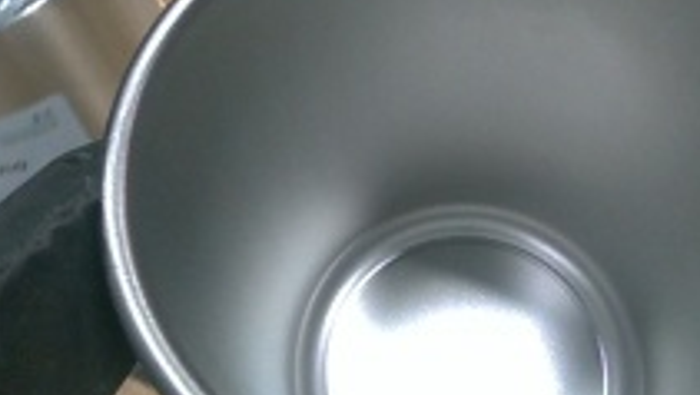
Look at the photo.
Estimate the camera's range to the surface at 230,270. Answer in cm. Number only.
9.6
6 cm: is the surface at 462,330 farther than that from the camera? (yes/no)
yes
Distance from camera: which is greater, the surface at 117,220 or the surface at 502,87?
surface at 502,87
